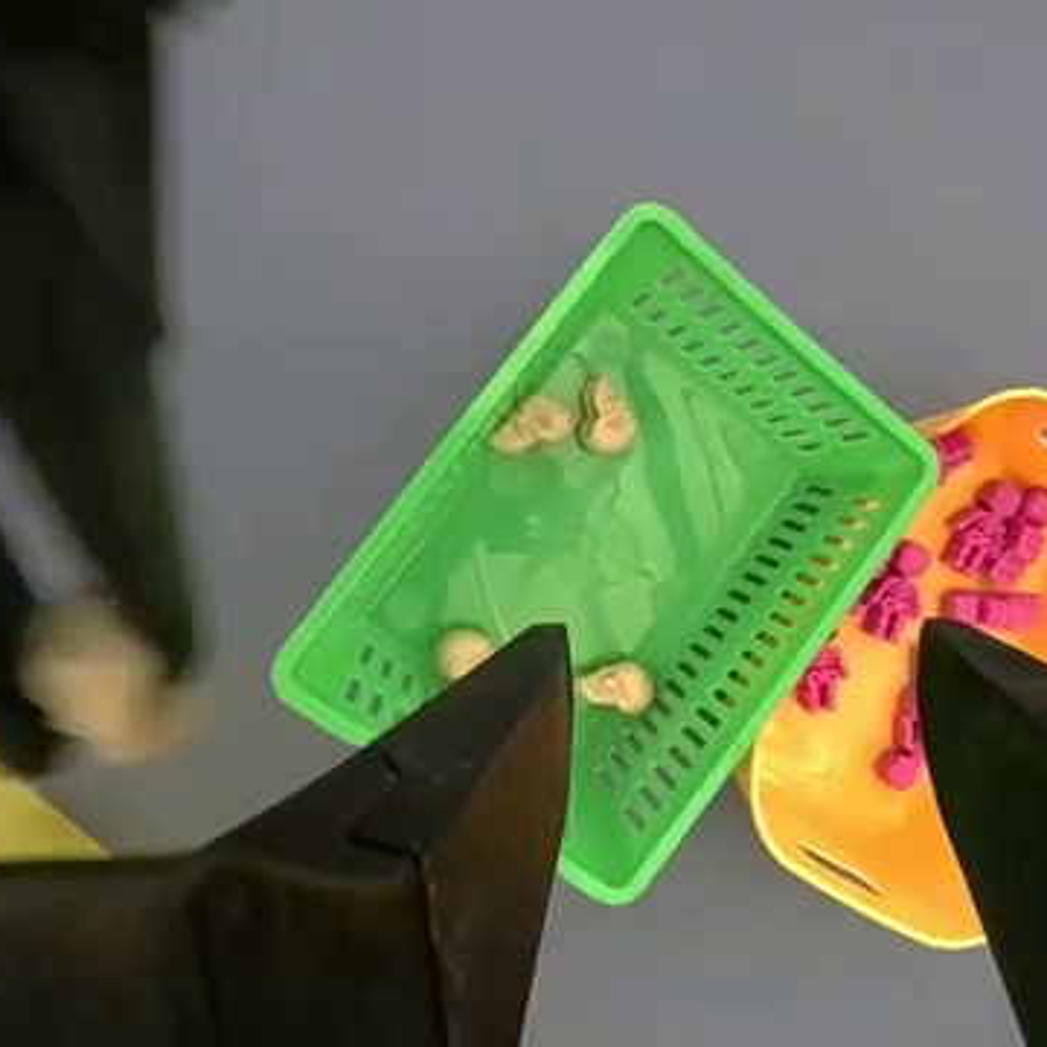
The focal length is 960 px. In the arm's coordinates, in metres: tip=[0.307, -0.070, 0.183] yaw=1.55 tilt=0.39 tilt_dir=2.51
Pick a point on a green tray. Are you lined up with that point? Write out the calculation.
Green tray: at (693, 548)
Spot straight below the gripper: (547, 557)
Offset right in the picture ≈ 0.047 m
Offset up in the picture ≈ 0.002 m
Picture right, in the arm's axes = (cos(yaw), sin(yaw)) = (cos(1.55), sin(1.55)) = (0.021, 1.000)
Picture up, in the arm's axes = (-sin(yaw), cos(yaw)) = (-1.000, 0.021)
Move = offset right × picture right + offset up × picture up = 0.047 × (0.021, 1.000) + 0.002 × (-1.000, 0.021) = (-0.001, 0.047) m
Target = tip + move = (0.307, -0.070) + (-0.001, 0.047) = (0.306, -0.023) m
Distance to move = √((-0.001)² + 0.047²) = 0.047 m
Lined up (within 0.02 m)? 0.047 ≥ 0.02, so no
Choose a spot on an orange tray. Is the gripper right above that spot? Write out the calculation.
Orange tray: at (853, 833)
Spot straight below the gripper: (547, 557)
Offset right in the picture ≈ 0.102 m
Offset up in the picture ≈ -0.095 m
Picture right, in the arm's axes = (cos(yaw), sin(yaw)) = (cos(1.55), sin(1.55)) = (0.021, 1.000)
Picture up, in the arm's axes = (-sin(yaw), cos(yaw)) = (-1.000, 0.021)
Move = offset right × picture right + offset up × picture up = 0.102 × (0.021, 1.000) + (-0.095) × (-1.000, 0.021) = (0.097, 0.100) m
Target = tip + move = (0.307, -0.070) + (0.097, 0.100) = (0.404, 0.030) m
Distance to move = √(0.097² + 0.100²) = 0.139 m
Lined up (within 0.02 m)? 0.139 ≥ 0.02, so no
